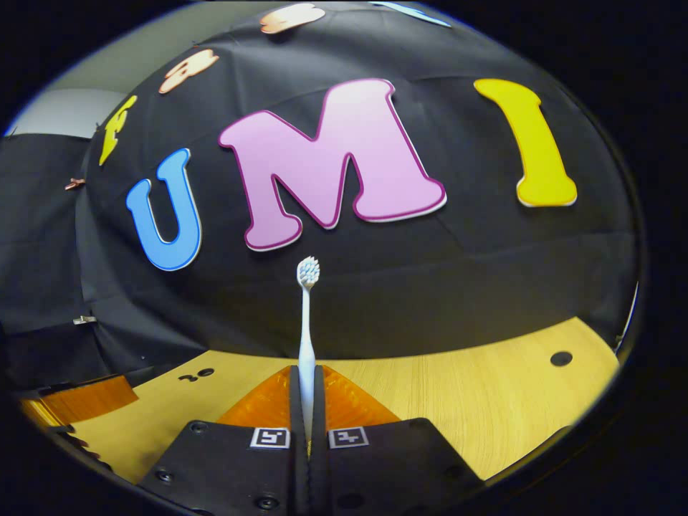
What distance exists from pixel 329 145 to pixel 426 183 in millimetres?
169

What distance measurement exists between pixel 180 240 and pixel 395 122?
1.738 feet

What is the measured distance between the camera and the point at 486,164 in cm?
30.4

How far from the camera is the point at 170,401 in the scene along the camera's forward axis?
319 mm

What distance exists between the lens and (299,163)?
35.2 cm

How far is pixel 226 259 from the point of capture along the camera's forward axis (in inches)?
17.33

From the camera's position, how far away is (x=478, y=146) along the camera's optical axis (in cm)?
29.7

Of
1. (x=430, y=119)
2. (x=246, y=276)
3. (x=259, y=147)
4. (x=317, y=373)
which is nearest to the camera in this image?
(x=317, y=373)

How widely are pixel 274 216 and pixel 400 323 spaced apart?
1.069ft

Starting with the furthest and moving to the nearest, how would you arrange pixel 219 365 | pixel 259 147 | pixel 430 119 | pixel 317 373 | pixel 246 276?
1. pixel 219 365
2. pixel 246 276
3. pixel 259 147
4. pixel 430 119
5. pixel 317 373

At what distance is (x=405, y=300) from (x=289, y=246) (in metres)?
0.236

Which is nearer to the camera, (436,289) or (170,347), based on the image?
(436,289)

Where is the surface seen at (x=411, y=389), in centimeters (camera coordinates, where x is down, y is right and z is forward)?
(24.9, 12.7, 32.3)

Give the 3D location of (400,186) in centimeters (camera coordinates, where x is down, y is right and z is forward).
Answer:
(-12.6, 9.3, 34.1)

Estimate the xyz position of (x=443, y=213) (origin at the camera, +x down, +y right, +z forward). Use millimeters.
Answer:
(-80, 164, 343)

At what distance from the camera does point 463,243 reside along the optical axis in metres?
0.349

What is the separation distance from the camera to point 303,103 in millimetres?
318

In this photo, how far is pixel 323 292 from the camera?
42.5cm

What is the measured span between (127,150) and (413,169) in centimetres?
79.2

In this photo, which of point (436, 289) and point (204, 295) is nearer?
point (436, 289)

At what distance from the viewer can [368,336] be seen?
1.459 ft

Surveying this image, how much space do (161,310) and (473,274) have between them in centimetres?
85.2
